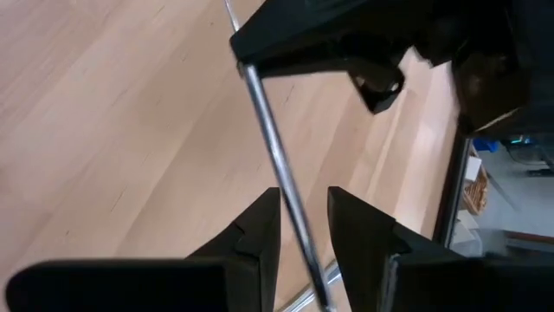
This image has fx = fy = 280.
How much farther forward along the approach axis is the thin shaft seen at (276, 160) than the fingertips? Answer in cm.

about 0.9 cm

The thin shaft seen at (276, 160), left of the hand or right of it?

left

